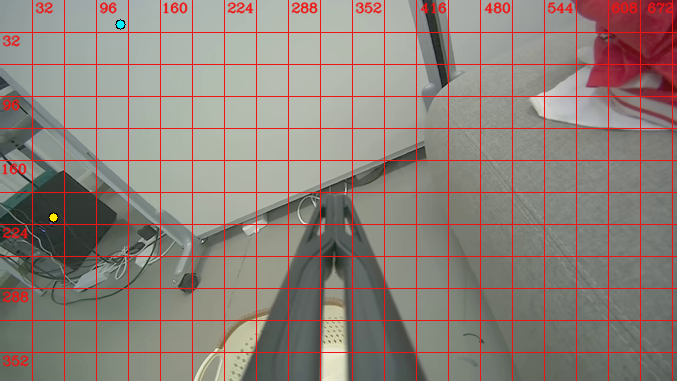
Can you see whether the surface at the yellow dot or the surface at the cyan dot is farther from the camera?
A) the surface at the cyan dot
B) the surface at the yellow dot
B
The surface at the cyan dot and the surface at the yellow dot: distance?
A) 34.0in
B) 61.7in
B
